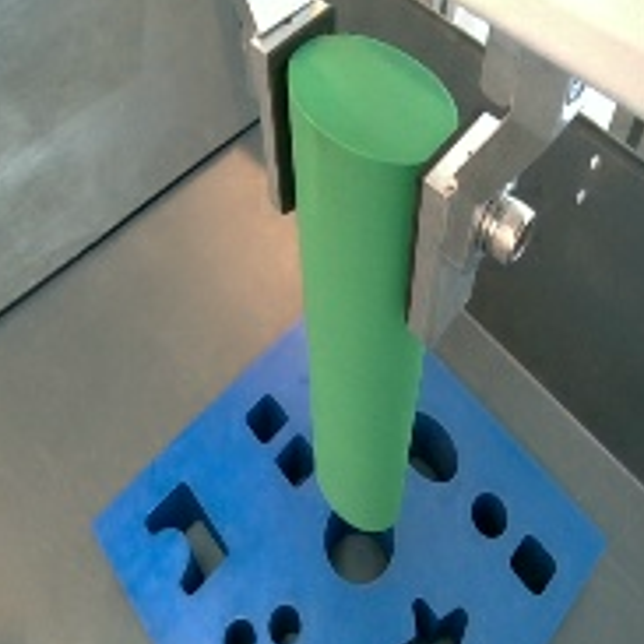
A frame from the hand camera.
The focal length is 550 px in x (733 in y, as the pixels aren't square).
(1) Estimate how far from the lens the point at <65, 360> is.
Solution: In this image, the depth of the point at <65, 360> is roughly 45.4 centimetres.
(2) Which lies at a shorter distance from the camera: the point at <40, 504> or the peg at <364, 329>?
Solution: Comparing how far the point at <40, 504> and the peg at <364, 329> are from the camera, the nearer is the peg at <364, 329>.
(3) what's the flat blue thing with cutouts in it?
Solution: A board with shaped holes
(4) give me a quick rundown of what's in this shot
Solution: A two-jaw metal gripper holds a green cylinder upright over a blue board with variously shaped holes, on a dull grey-brown surface.
(5) Estimate the camera's range to the point at <117, 86>.
Solution: Measured from the camera, the point at <117, 86> is 52.1 centimetres away.
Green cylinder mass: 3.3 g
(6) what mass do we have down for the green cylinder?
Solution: The green cylinder's mass is 3.3 g.
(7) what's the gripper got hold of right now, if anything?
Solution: It's holding a green cylindrical peg between its two jaws.
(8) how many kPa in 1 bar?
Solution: 100 kPa
